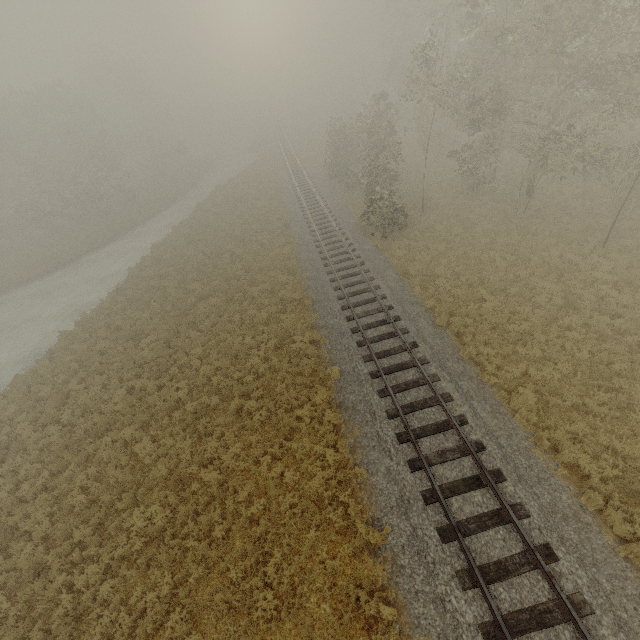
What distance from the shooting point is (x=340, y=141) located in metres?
32.3

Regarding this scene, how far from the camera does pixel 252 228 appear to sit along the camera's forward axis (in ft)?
98.8

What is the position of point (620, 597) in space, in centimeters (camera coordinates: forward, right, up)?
(727, 683, -631)

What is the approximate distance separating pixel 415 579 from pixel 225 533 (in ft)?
19.7

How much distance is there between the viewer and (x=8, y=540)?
11.5 metres

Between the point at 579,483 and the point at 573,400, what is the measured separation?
3.00 m

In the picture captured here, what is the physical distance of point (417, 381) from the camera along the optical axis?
12.6 meters

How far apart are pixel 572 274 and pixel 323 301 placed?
42.0 feet

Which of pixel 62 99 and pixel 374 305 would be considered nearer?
pixel 374 305

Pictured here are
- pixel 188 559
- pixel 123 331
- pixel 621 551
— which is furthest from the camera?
pixel 123 331

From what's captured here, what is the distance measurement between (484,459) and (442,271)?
37.2ft

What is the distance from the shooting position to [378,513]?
9594mm

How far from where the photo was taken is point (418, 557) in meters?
8.55

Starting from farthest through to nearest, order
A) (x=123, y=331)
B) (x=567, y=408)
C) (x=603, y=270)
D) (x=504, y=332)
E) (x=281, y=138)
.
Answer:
(x=281, y=138) > (x=123, y=331) > (x=603, y=270) > (x=504, y=332) > (x=567, y=408)

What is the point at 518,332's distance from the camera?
14258mm

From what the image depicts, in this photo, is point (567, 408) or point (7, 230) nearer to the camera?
point (567, 408)

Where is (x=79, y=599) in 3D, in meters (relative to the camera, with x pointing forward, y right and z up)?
(9.86, -7.41, -8.61)

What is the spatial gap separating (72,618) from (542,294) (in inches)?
838

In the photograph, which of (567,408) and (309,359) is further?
(309,359)

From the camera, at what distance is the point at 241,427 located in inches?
530
